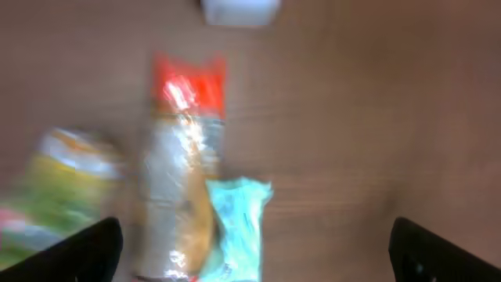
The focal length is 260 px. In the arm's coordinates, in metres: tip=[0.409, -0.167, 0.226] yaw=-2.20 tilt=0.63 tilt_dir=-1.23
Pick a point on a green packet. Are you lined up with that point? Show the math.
Green packet: pixel (52, 207)
Where the gripper would land if it went straight down: (182, 181)
Gap right in the picture ≈ -0.114 m
Gap up in the picture ≈ -0.020 m
Picture right, in the arm's axes = (cos(yaw), sin(yaw)) = (cos(-2.20), sin(-2.20)) = (-0.589, -0.808)
Picture up, in the arm's axes = (-sin(yaw), cos(yaw)) = (0.808, -0.589)
Move = gap right * picture right + gap up * picture up = -0.114 * (-0.589, -0.808) + (-0.020) * (0.808, -0.589) = (0.051, 0.104) m
Goal = tip + move = (0.409, -0.167) + (0.051, 0.104) = (0.460, -0.063) m
Distance to move = sqrt(0.051^2 + 0.104^2) = 0.116 m
Lined up (within 0.02 m)? 0.116 >= 0.02, so no
